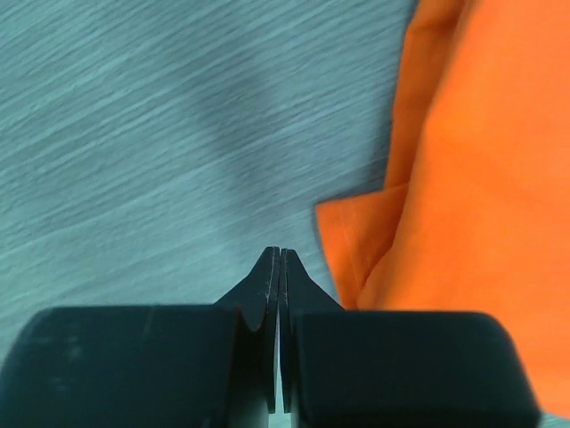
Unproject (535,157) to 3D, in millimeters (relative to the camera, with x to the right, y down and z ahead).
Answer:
(93, -21, 128)

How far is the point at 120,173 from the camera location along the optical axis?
171 millimetres

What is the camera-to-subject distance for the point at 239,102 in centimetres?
15.7

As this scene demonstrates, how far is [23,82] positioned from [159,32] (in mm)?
70

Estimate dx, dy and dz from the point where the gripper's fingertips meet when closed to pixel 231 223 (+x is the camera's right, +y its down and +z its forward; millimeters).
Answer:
(-25, -13, 28)

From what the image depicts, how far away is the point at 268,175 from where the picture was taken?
0.17m

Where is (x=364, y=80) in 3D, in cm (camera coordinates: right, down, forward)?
(3.4, -5.8, 15.1)

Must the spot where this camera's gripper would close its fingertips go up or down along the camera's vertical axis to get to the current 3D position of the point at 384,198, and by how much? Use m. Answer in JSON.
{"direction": "up", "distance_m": 0.025}

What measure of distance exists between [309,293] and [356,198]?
79 mm

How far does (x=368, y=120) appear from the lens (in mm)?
157

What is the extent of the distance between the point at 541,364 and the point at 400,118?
0.12 meters

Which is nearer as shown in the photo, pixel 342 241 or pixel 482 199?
pixel 482 199

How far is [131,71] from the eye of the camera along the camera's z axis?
0.15 metres

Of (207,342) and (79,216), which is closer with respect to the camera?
(207,342)

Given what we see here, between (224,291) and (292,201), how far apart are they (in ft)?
0.21

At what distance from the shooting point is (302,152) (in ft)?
0.54

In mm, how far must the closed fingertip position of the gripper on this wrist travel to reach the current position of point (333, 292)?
53

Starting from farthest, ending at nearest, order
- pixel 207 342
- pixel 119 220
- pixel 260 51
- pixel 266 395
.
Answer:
pixel 119 220 > pixel 260 51 > pixel 266 395 > pixel 207 342

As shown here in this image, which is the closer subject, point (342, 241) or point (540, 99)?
point (540, 99)

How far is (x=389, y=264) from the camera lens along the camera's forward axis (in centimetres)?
14.1

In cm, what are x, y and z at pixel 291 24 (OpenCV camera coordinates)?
(0.2, -7.9, 14.6)

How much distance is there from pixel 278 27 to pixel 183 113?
0.06m

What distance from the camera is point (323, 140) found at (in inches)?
6.34

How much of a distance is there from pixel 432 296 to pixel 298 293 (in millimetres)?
71

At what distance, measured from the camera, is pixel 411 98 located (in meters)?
0.15

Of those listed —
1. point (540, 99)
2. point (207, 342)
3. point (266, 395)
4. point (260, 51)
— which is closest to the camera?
point (207, 342)

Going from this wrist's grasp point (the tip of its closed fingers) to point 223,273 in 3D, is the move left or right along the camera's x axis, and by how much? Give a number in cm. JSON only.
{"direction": "left", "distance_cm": 3.1}
